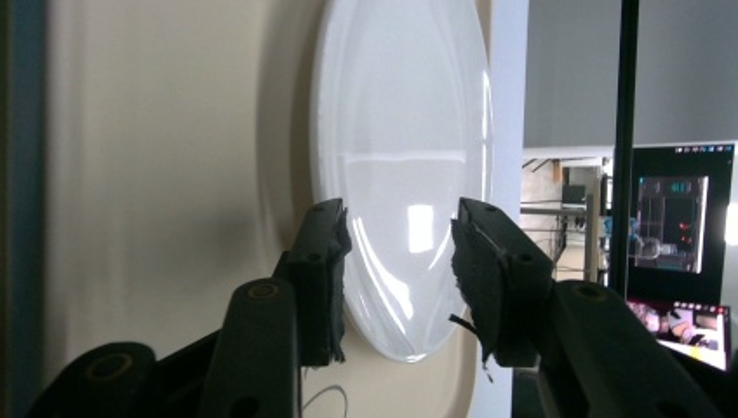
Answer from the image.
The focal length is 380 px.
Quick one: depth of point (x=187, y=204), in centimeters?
9.7 cm from the camera.

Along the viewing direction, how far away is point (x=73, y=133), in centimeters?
7.6 cm, roughly.

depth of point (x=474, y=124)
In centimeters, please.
Close to 26.7 cm.

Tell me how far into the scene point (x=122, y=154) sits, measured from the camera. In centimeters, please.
8.4 cm from the camera.

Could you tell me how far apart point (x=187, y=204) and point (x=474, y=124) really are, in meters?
Around 0.216 m, point to point.

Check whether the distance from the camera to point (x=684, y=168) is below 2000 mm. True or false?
true

